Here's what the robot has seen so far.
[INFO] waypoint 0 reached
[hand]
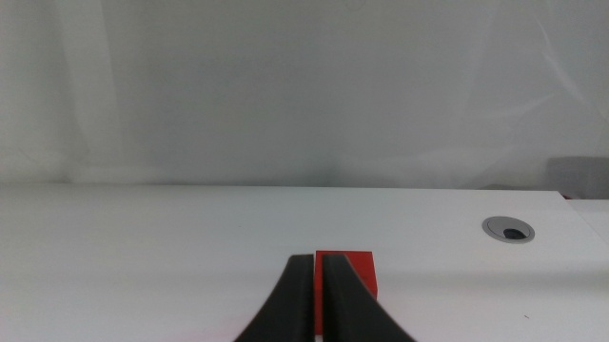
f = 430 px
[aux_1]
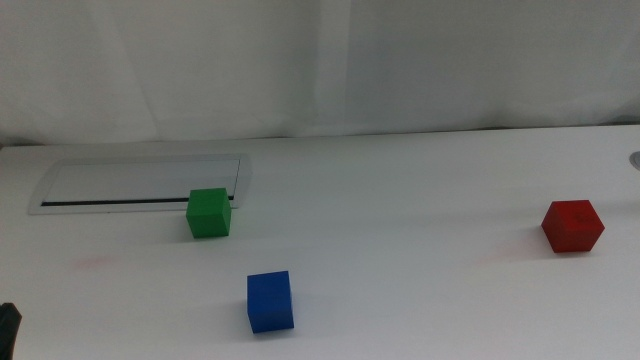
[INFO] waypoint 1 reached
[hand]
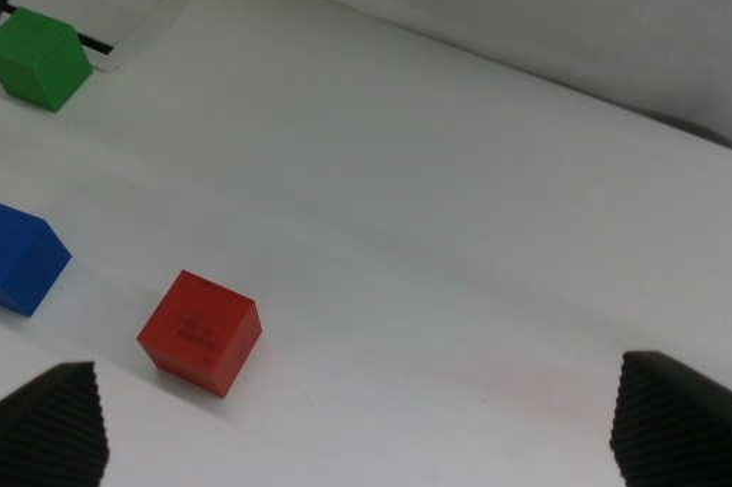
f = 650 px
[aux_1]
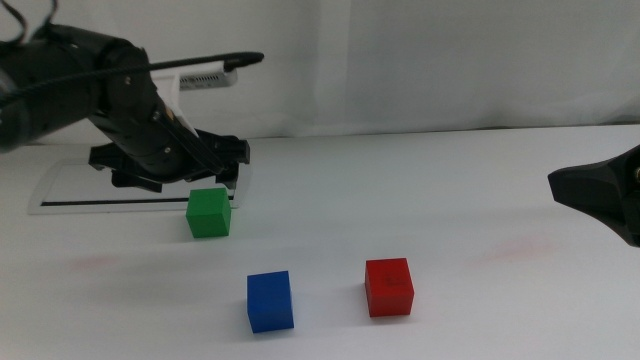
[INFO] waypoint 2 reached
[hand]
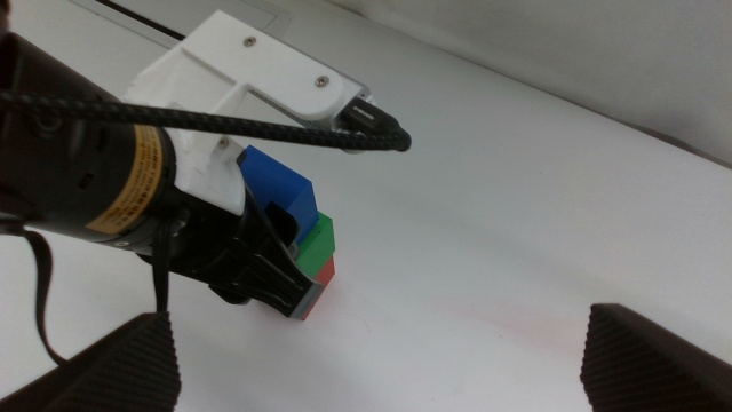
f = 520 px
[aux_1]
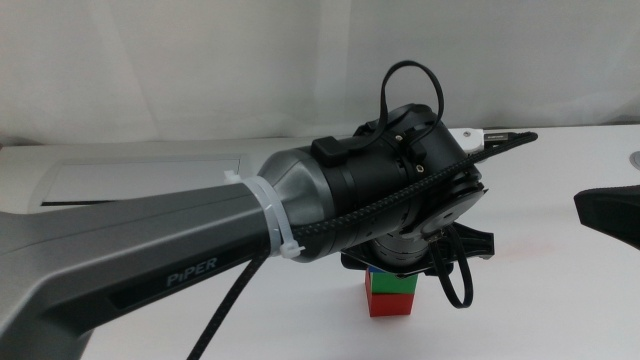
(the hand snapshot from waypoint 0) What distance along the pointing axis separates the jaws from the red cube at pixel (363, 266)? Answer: 206 mm.
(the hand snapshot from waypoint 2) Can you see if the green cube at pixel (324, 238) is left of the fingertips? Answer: Yes.
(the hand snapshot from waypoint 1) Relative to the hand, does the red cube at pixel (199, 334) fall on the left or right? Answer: Left.
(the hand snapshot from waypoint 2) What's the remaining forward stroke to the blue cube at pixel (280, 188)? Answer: 211 mm.
